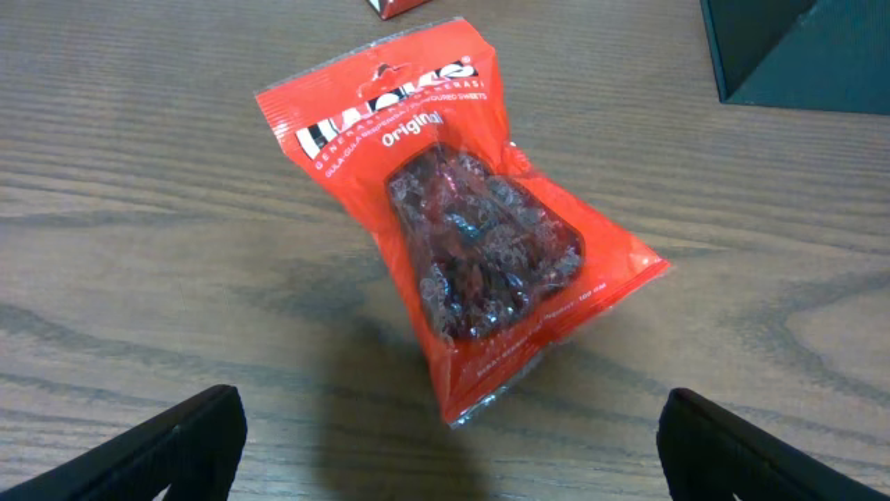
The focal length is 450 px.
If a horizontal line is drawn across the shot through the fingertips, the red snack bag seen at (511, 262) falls above it.
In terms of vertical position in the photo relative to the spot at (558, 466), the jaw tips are further up.
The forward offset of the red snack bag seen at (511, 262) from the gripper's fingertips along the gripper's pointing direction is 88mm.
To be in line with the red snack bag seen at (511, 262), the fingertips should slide 25mm right.
